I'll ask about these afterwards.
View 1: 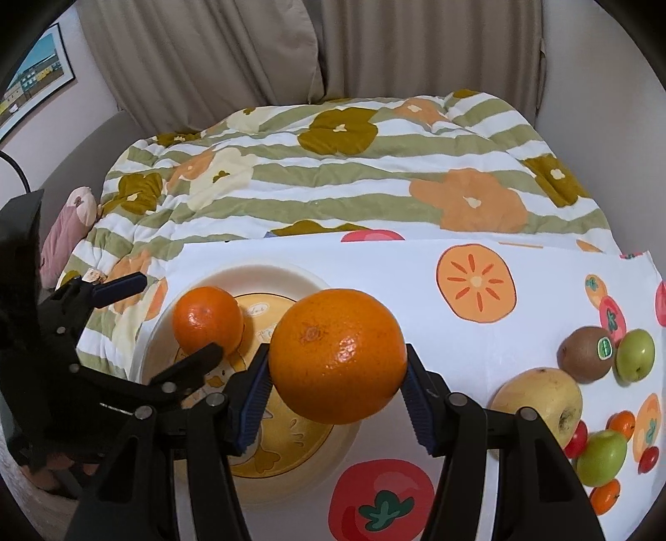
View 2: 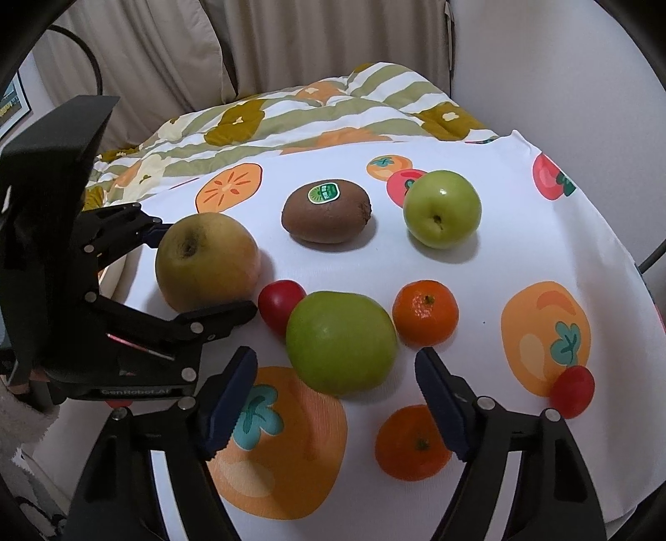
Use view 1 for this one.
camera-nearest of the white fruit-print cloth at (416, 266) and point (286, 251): The white fruit-print cloth at (416, 266).
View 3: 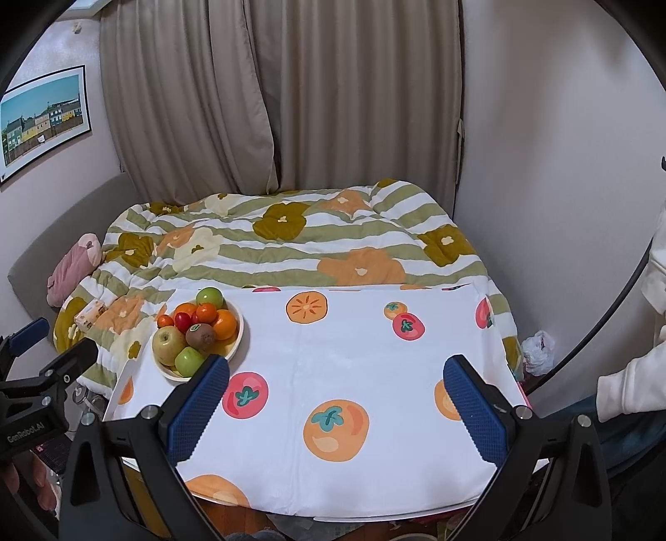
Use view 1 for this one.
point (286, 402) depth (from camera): 10 cm.
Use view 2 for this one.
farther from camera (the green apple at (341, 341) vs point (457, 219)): Point (457, 219).
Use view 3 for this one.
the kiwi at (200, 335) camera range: 36 cm.
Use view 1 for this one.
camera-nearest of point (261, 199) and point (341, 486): Point (341, 486).
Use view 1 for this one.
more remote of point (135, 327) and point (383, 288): Point (135, 327).
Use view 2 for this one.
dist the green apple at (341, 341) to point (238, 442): 9 cm.
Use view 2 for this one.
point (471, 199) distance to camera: 13 cm.
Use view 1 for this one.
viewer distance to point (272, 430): 16 cm.
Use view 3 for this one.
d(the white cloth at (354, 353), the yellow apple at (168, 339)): 32 cm.
